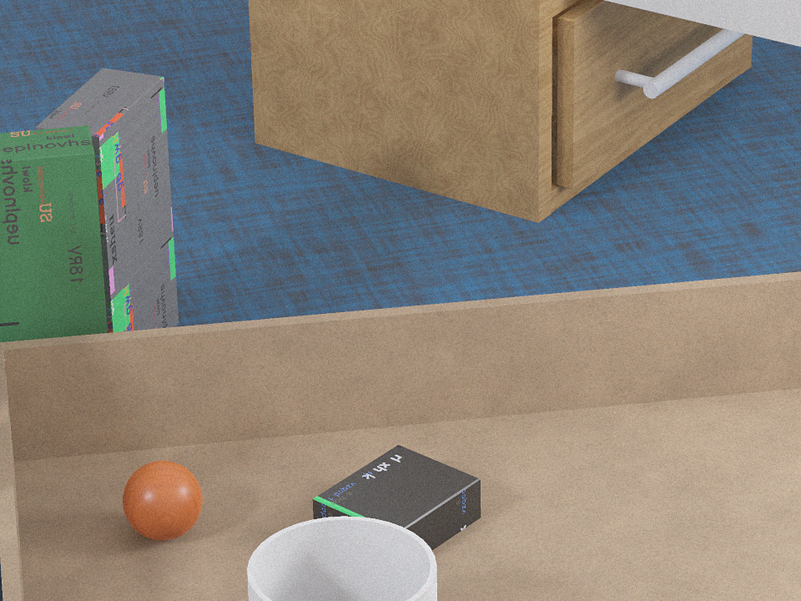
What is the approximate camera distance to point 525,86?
6.333 feet

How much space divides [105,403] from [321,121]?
393mm

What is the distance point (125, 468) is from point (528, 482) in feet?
0.740

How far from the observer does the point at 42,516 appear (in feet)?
5.467

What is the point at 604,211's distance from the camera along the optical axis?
6.504ft

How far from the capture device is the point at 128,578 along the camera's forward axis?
5.287ft

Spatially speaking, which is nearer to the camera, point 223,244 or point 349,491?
point 349,491

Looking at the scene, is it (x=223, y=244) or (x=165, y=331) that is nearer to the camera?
(x=165, y=331)

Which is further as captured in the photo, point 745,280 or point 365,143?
point 365,143

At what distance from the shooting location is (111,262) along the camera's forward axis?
1.754 meters

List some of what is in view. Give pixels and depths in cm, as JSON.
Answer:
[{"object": "box", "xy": [406, 496], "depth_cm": 162.9}]

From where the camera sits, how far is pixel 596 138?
1983 millimetres

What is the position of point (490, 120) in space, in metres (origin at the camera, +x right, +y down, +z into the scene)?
(0.057, -0.115, 1.958)

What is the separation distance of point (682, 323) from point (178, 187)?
1.408ft

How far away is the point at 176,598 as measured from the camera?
1.593 meters

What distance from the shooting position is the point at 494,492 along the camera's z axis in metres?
1.679

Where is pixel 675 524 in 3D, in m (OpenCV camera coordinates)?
(0.148, 0.121, 1.647)

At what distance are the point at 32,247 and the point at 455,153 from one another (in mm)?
389
